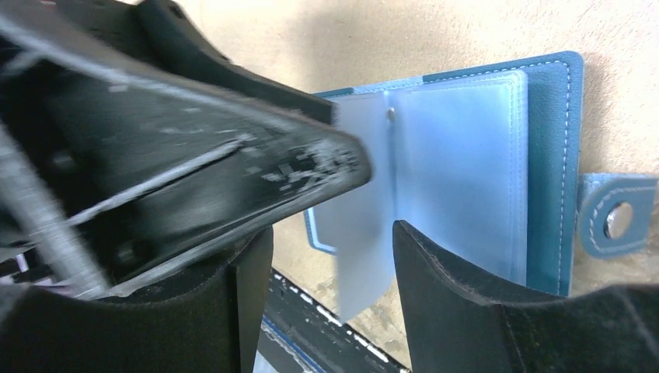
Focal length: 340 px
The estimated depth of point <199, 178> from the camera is 3.7 inches.
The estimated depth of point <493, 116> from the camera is 4.6 inches.
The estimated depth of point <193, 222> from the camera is 3.8 inches.
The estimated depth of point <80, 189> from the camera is 3.6 inches.
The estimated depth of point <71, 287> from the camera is 3.5 inches.
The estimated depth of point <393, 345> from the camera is 8.5 inches.
